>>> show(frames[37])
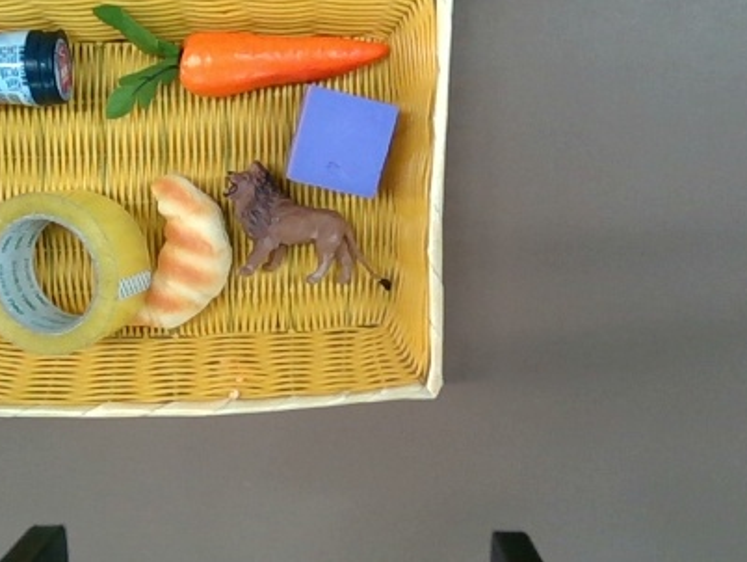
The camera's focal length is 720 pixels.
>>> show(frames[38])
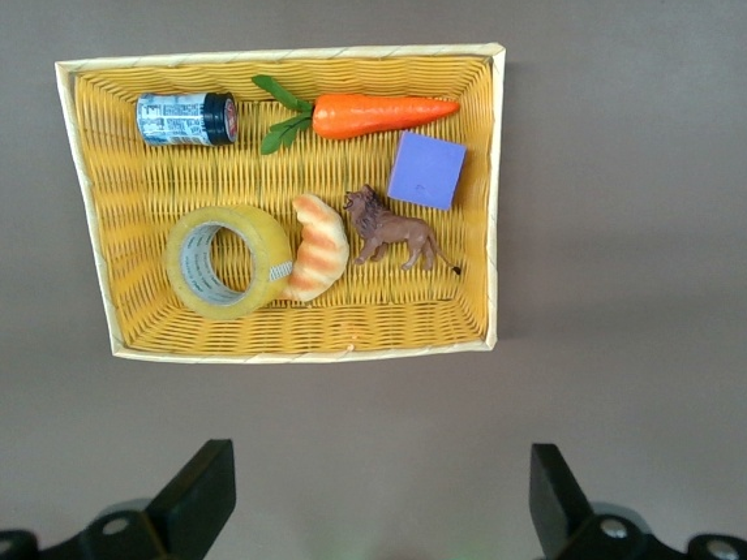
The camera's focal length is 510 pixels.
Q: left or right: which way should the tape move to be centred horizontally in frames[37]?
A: Right
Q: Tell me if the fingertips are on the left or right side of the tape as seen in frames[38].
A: Right
